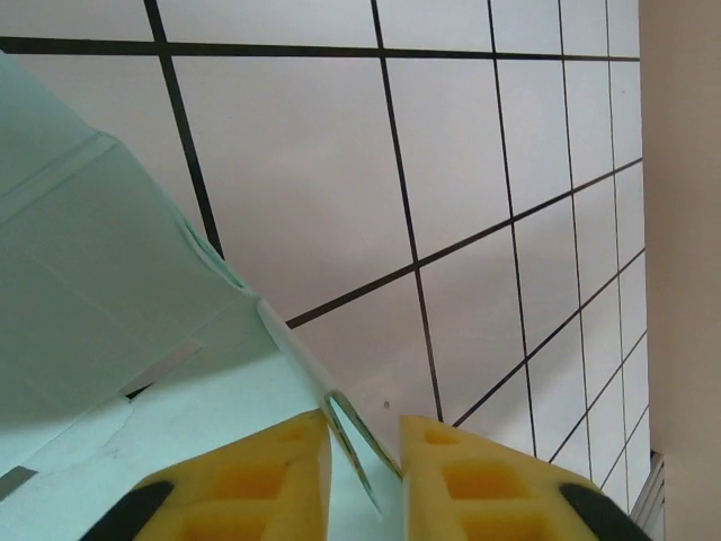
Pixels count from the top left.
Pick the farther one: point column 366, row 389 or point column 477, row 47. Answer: Point column 477, row 47 is deeper.
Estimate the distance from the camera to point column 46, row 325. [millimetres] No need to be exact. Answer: Maybe 113 millimetres.
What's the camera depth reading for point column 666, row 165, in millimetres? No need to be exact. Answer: It's about 489 millimetres away.
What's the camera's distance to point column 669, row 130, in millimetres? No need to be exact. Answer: That's 479 millimetres.
